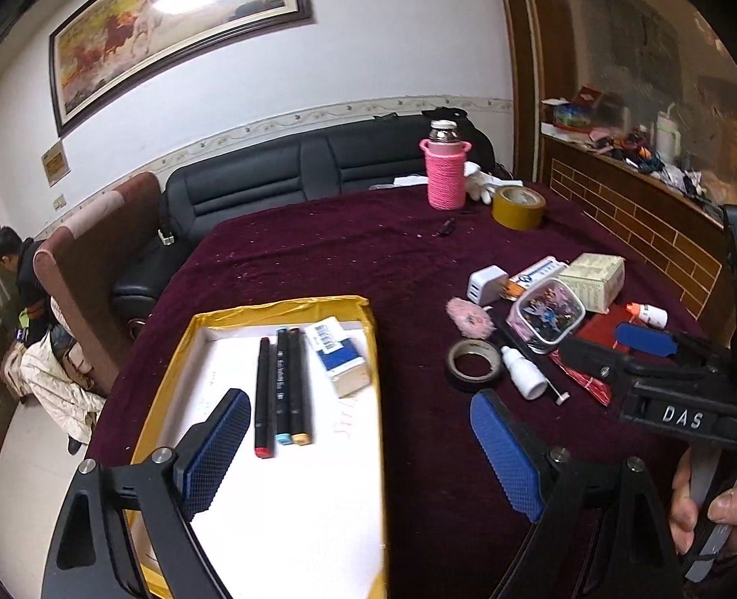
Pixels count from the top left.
From where the picture was taken, the blue-and-white box at (341,353) is about two hundred seventy-three millimetres away.
Of the black sofa at (314,171) and the yellow-rimmed tray at (285,306), the one sitting further away is the black sofa.
The real-world distance between the blue-and-white box at (341,353) and the black sofa at (314,171) is approximately one thousand three hundred thirty-three millimetres.
